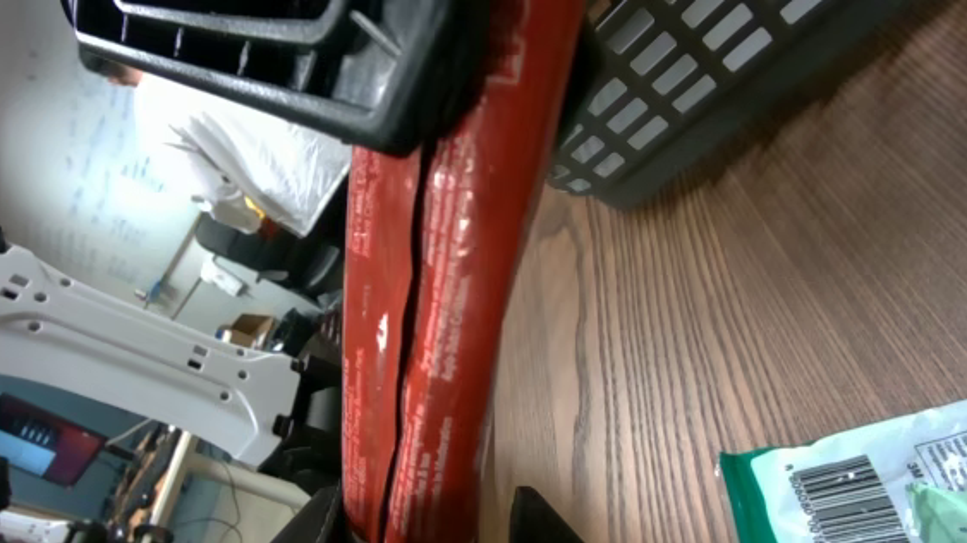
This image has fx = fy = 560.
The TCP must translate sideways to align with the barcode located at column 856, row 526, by 168 millimetres to the right.
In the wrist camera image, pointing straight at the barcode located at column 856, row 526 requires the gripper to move down.
